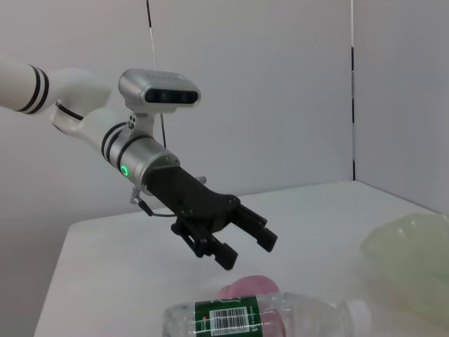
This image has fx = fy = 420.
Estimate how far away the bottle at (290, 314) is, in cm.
35.9
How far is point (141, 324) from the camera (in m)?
0.454
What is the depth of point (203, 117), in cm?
83.8
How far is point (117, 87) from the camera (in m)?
0.786
